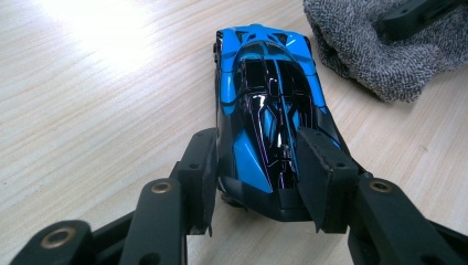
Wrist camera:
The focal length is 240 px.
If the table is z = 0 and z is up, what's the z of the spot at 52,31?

0.0 cm

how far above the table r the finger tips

2.8 cm

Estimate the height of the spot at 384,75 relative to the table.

2.0 cm

